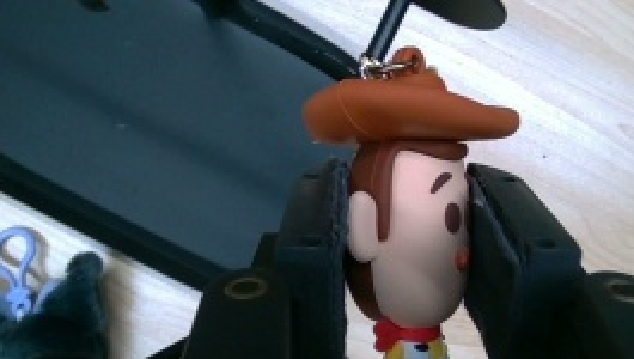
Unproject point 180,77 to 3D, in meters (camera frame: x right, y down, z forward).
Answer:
(-0.079, -0.060, 0.314)

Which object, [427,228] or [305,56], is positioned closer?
[427,228]

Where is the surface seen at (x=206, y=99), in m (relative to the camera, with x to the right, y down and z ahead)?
(-0.064, -0.047, 0.314)

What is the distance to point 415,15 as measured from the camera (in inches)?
12.30

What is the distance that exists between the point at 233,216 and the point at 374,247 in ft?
0.753

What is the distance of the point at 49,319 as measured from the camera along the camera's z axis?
0.941 feet

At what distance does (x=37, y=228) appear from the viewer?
0.320 m

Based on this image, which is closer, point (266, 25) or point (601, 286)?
point (601, 286)

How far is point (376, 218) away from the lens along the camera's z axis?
92 mm

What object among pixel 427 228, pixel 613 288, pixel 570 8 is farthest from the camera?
pixel 570 8

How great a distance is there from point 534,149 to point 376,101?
25.3 cm

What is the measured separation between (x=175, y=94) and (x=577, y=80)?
24.3 cm

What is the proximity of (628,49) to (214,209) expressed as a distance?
0.272 metres

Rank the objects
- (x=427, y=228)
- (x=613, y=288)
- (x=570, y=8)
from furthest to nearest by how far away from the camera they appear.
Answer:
(x=570, y=8) → (x=427, y=228) → (x=613, y=288)

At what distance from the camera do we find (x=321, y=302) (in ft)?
0.255

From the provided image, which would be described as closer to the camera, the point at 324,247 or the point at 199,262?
the point at 324,247

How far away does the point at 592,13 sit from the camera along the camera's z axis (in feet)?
1.011

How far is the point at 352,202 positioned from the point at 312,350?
0.028 m

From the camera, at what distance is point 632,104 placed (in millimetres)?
307

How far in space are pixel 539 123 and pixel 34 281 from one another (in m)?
0.317

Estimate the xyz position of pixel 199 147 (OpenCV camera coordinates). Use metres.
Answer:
(-0.068, -0.019, 0.314)

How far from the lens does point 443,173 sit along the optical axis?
9.3cm

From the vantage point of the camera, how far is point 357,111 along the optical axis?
90 mm
